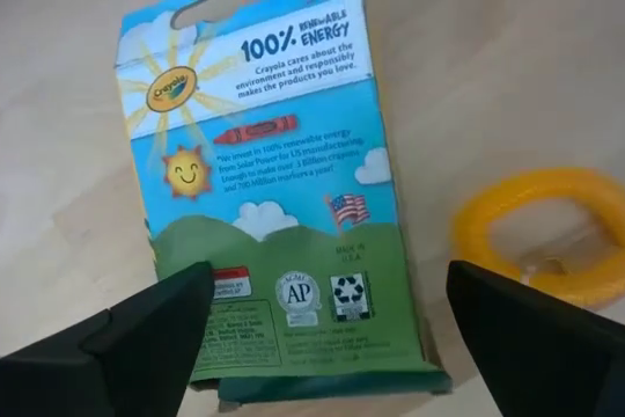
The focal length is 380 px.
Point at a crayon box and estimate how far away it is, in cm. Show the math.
Pixel: (273, 184)
Opposite edges: (150, 231), (391, 176)
Size in pixels = √((391 − 150)² + (231 − 176)²) = 247 px
Real size ≈ 7.1 cm
Distance = focal length × real size / size in pixels = 380 × 7.1 / 247 = 10.9 cm
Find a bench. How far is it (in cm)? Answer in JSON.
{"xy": [31, 174], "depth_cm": 14.8}
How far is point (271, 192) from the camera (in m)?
0.105
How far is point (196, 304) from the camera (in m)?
0.093
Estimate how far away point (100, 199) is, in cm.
14.6
